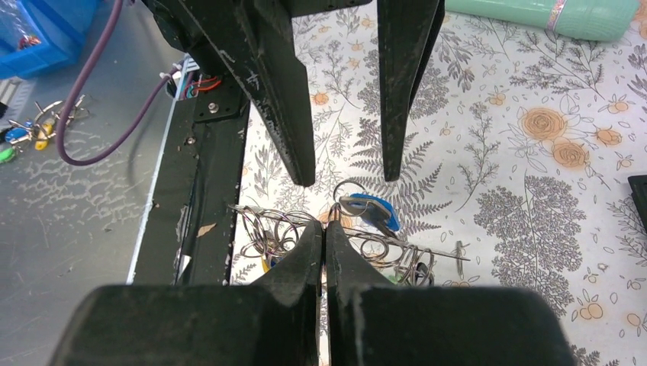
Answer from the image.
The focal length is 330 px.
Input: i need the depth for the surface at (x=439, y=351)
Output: 2.9 centimetres
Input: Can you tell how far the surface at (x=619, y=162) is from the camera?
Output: 29.8 centimetres
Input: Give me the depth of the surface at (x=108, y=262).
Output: 39.5 centimetres
